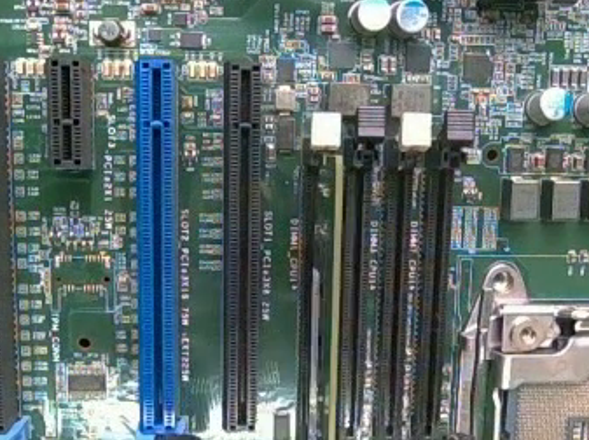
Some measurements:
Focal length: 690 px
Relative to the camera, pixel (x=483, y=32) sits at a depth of 17.5 cm.
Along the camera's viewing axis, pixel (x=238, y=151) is 16.8 cm out.
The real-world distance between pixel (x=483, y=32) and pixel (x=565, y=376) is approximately 9.2 cm.
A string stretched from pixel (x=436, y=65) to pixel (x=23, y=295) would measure 12.0 cm.
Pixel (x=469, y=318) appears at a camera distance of 18.2 cm.
